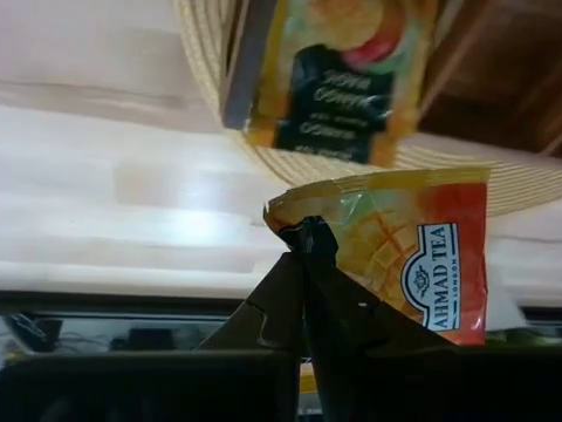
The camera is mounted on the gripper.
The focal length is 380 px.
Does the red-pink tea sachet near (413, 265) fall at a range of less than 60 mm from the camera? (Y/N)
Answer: N
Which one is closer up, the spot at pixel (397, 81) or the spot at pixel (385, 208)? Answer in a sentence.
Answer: Looking at the spot at pixel (397, 81) and the spot at pixel (385, 208), the camera sits closer to the spot at pixel (385, 208).
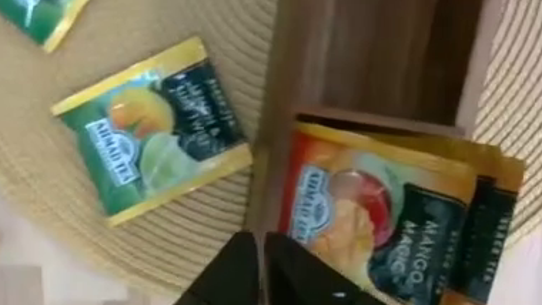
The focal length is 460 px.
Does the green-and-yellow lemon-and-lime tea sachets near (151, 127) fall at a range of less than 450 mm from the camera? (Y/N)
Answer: Y
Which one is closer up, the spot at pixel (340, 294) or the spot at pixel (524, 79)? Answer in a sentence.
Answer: Looking at the spot at pixel (340, 294) and the spot at pixel (524, 79), the camera sits closer to the spot at pixel (340, 294).
